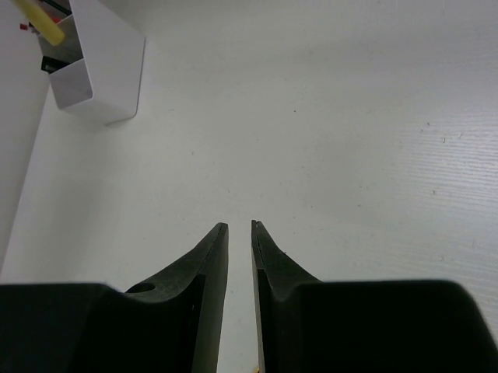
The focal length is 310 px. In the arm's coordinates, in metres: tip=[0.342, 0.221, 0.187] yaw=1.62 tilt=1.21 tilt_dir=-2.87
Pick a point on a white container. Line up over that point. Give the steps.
White container: at (96, 88)
Where the gripper would land: (337, 249)
Gap right in the picture ~ -0.274 m
Gap up in the picture ~ 0.219 m
Picture right, in the arm's axes = (cos(yaw), sin(yaw)) = (cos(1.62), sin(1.62)) = (-0.049, 0.999)
Picture up, in the arm's axes = (-sin(yaw), cos(yaw)) = (-0.999, -0.049)
Move = gap right * picture right + gap up * picture up = -0.274 * (-0.049, 0.999) + 0.219 * (-0.999, -0.049) = (-0.205, -0.284) m
Goal = tip + move = (0.342, 0.221) + (-0.205, -0.284) = (0.137, -0.063) m
Distance to move = sqrt((-0.205)**2 + (-0.284)**2) = 0.350 m
Already lined up (within 0.02 m)? 0.350 >= 0.02, so no
